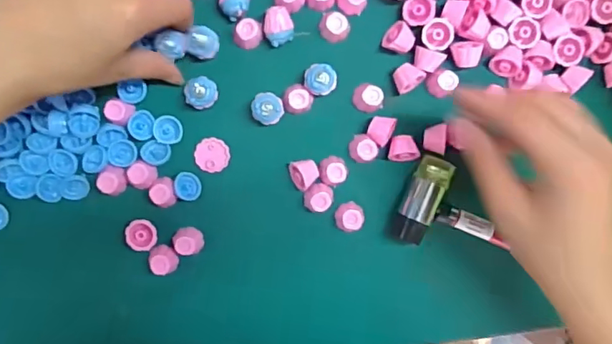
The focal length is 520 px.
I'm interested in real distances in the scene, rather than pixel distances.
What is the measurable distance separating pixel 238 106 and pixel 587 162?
214mm

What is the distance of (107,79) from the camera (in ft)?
0.98

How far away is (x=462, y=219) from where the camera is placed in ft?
1.17

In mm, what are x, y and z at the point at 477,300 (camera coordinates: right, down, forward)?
(121, 92, 373)

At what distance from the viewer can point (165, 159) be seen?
35.4 cm

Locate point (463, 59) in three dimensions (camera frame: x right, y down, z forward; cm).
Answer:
(10.6, -7.6, 35.6)

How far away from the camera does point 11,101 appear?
0.26 metres

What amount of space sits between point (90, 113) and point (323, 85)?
15.7cm

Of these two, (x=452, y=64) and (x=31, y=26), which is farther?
(x=452, y=64)

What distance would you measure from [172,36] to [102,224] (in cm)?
13.8

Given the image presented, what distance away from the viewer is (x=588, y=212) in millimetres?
262

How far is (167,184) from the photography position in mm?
349

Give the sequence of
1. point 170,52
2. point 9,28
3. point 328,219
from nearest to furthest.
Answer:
1. point 9,28
2. point 170,52
3. point 328,219

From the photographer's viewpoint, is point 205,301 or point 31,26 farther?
point 205,301

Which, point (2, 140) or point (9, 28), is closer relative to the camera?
point (9, 28)

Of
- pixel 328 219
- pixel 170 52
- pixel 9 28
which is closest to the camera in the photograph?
pixel 9 28

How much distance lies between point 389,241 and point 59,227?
23.3 cm

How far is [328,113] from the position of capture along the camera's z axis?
14.41 inches

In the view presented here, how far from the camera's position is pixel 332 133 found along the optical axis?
1.207 feet

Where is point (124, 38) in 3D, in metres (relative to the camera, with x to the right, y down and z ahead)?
(-0.101, -0.074, 0.288)

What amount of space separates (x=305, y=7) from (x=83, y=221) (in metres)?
0.21

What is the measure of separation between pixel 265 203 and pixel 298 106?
0.07 metres

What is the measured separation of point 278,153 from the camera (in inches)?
14.40
